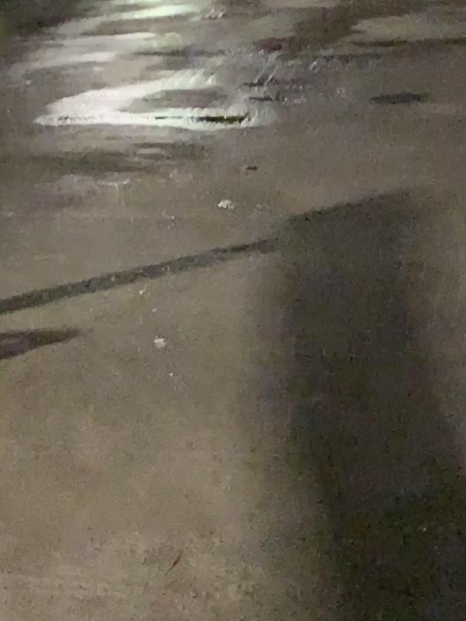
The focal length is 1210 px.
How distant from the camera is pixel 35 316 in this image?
3311 millimetres

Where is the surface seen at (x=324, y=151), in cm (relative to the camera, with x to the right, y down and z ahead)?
(36, -63, 475)

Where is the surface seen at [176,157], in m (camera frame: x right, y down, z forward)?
(-0.23, -0.62, 4.86)

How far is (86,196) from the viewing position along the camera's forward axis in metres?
4.39

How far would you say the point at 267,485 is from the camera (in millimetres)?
2416

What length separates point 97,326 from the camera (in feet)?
10.5

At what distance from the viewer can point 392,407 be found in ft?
8.70

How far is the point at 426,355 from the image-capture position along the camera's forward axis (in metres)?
2.86

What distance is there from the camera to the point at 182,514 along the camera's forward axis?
2355 mm

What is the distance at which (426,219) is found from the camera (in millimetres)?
3799

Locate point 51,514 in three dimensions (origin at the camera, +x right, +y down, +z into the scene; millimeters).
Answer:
(-352, 395, 2399)

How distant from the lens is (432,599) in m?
2.05
